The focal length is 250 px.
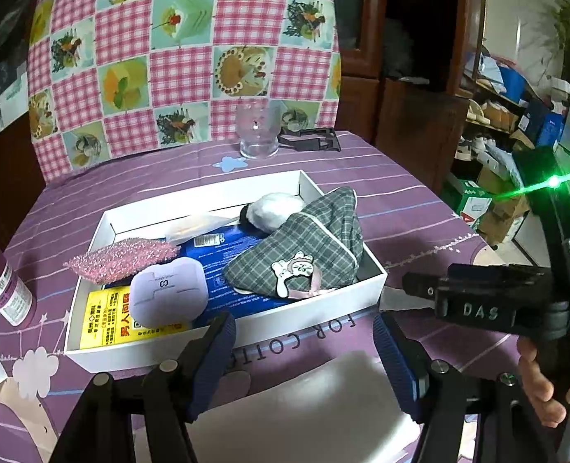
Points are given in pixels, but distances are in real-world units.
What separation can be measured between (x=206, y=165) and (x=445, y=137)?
2.447 ft

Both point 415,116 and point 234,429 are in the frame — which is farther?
point 415,116

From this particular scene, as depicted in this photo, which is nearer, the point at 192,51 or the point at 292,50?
the point at 192,51

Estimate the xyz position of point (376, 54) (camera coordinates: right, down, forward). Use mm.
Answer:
(214, -444, 482)

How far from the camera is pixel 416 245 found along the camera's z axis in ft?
0.883

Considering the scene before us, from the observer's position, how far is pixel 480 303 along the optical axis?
3.94 inches

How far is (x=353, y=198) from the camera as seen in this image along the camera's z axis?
217 millimetres

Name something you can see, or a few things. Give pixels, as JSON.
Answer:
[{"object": "black clip", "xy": [309, 139]}, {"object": "clear glass", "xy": [256, 136]}]

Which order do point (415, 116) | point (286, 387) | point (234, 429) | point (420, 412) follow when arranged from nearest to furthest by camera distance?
point (420, 412), point (234, 429), point (286, 387), point (415, 116)

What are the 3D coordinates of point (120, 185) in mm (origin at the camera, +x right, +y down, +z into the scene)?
(-312, -90, 398)

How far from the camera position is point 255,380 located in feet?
0.523

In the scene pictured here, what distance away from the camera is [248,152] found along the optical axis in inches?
17.44

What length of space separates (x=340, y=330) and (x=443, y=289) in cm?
9.7

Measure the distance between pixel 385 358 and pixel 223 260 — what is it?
18.8cm

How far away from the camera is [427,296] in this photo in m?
0.159

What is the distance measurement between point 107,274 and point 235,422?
0.467 ft

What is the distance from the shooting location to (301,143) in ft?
1.535

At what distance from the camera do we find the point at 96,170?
461 mm
